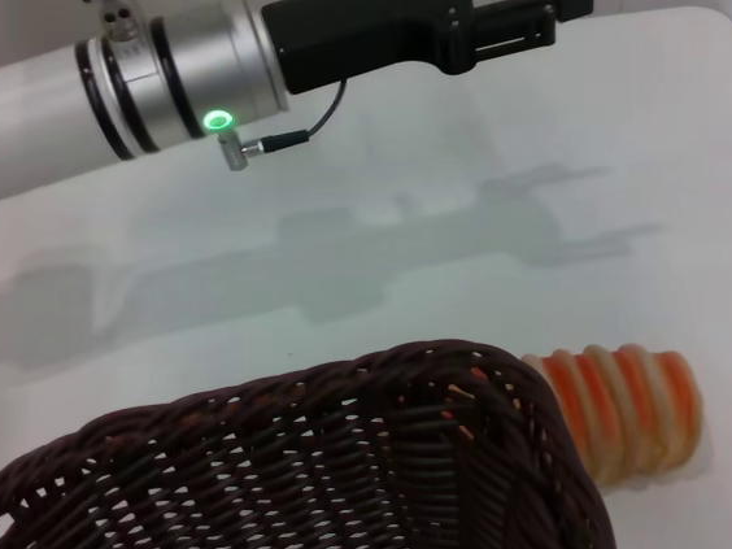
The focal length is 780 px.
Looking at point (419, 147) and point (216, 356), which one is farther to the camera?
point (419, 147)

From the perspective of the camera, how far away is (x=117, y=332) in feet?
1.552

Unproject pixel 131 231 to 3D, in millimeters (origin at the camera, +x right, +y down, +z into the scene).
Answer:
(-160, -29, 543)

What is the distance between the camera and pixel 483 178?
0.533m

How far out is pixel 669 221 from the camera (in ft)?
1.583

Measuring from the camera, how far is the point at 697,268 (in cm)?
45.4

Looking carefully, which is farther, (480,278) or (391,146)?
(391,146)

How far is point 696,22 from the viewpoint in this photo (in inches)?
26.42

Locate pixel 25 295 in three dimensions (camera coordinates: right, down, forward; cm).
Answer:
(-21.5, 1.3, 50.6)

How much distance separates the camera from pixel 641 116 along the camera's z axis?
1.876 feet

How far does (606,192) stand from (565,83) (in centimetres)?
14.5

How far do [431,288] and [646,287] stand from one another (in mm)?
122

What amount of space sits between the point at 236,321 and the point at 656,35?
17.34 inches

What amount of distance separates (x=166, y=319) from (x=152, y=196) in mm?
130

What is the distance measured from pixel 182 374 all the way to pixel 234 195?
0.162m

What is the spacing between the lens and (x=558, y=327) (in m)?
0.435

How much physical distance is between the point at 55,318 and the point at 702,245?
39.2 cm

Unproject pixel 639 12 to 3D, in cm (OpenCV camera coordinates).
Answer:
(24.2, -23.3, 69.7)

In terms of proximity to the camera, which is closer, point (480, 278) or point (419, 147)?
point (480, 278)

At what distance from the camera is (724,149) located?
53.1cm

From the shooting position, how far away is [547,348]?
425 millimetres
